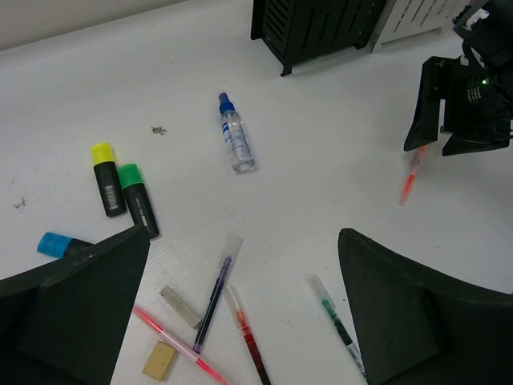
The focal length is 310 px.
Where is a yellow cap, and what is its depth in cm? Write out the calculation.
Position in the image: (102, 154)
Endpoints: (91, 155), (111, 151)
Apparent size = √((111 - 91)² + (155 - 151)²) = 20 px
Actual size ≈ 2.6 cm
Depth = focal length · actual size / apparent size = 310 · 2.6 / 20 = 40.3 cm
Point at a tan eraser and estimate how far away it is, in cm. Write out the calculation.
Position in the image: (168, 294)
Endpoints: (162, 289), (199, 326)
Apparent size = √((199 - 162)² + (326 - 289)²) = 52 px
Actual size ≈ 5.5 cm
Depth = focal length · actual size / apparent size = 310 · 5.5 / 52 = 32.8 cm
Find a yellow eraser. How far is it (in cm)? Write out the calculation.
Position in the image: (161, 357)
Endpoints: (150, 356), (169, 365)
Apparent size = √((169 - 150)² + (365 - 356)²) = 21 px
Actual size ≈ 2.2 cm
Depth = focal length · actual size / apparent size = 310 · 2.2 / 21 = 32.5 cm
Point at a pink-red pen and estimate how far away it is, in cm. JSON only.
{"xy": [166, 334], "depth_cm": 32.7}
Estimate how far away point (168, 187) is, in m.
0.416
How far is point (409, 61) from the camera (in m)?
0.570
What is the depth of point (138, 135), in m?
0.449
